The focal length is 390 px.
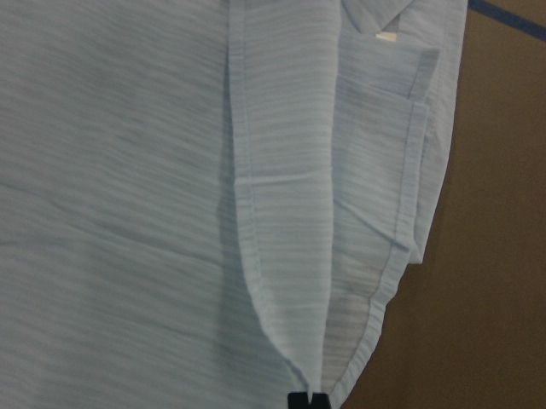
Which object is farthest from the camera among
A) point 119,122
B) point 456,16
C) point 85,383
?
point 456,16

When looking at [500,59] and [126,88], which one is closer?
[126,88]

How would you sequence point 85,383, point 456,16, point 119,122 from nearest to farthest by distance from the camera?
point 85,383
point 119,122
point 456,16

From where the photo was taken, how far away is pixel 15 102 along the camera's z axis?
0.178m

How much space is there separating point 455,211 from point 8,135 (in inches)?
8.66

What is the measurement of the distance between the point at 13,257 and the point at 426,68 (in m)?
0.224

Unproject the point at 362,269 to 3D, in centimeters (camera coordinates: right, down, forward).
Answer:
(4.2, 3.2, 18.9)

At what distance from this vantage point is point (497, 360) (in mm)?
196

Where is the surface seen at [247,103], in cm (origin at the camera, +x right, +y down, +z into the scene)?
(-1.3, -4.9, 19.5)

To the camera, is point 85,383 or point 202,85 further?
point 202,85

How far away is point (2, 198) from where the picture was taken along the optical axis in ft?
0.556

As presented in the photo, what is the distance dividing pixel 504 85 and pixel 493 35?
0.109 feet

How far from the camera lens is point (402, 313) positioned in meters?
0.193

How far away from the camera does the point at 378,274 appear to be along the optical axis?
0.623 ft

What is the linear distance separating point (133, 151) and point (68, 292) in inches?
2.67

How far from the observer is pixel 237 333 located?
0.175 meters

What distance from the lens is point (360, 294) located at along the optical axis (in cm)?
18.8

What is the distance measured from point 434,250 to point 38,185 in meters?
0.191

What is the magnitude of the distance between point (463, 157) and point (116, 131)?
0.593 ft

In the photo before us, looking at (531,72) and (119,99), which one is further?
(531,72)

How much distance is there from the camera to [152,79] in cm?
19.1

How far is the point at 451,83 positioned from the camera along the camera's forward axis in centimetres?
22.2

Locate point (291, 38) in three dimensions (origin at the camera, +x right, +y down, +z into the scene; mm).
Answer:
(9, -85, 203)
